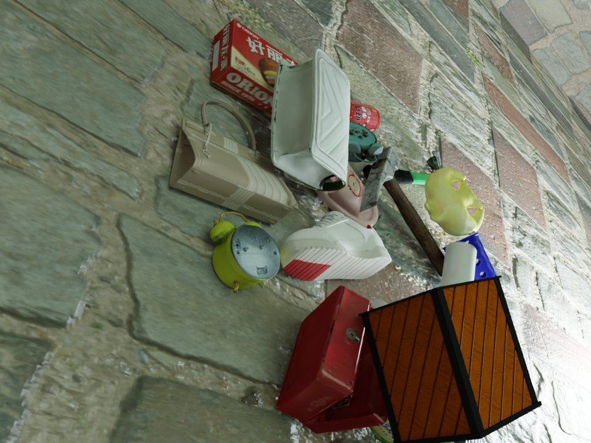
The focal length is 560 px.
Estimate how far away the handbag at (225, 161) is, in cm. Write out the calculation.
Edge pixels: (173, 157), (296, 204)
Physical span across the line of sight ≈ 20.2 cm
Span in pixels = √((296 - 173)² + (204 - 157)²) = 132 px
Depth = focal length × physical span / span in pixels = 560 × 20.2 / 132 = 85.7 cm
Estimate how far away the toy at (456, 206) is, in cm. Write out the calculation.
Edge pixels: (454, 169), (454, 236)
Physical span across the line of sight ≈ 15.0 cm
Span in pixels = 236 - 169 = 67 px
Depth = focal length × physical span / span in pixels = 560 × 15.0 / 67 = 125.4 cm
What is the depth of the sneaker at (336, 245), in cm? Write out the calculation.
Edge pixels: (280, 260), (391, 257)
Physical span across the line of sight ≈ 18.0 cm
Span in pixels = √((391 - 280)² + (260 - 257)²) = 111 px
Depth = focal length × physical span / span in pixels = 560 × 18.0 / 111 = 90.8 cm
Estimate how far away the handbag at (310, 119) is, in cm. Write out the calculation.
Edge pixels: (318, 48), (313, 189)
Physical span across the line of sight ≈ 23.2 cm
Span in pixels = √((318 - 313)² + (189 - 48)²) = 141 px
Depth = focal length × physical span / span in pixels = 560 × 23.2 / 141 = 92.1 cm
